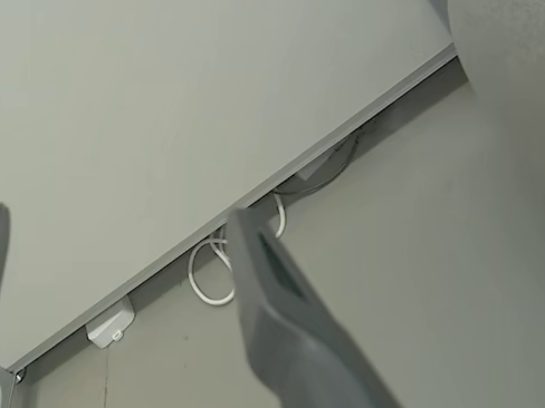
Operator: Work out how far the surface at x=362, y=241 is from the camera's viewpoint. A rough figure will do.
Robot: 78 centimetres.
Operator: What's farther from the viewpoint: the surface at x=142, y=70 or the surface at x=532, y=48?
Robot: The surface at x=142, y=70.
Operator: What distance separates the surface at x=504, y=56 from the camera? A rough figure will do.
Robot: 39 centimetres.
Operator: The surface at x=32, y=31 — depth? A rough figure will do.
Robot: 62 centimetres.
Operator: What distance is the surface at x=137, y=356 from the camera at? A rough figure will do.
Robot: 89 centimetres.
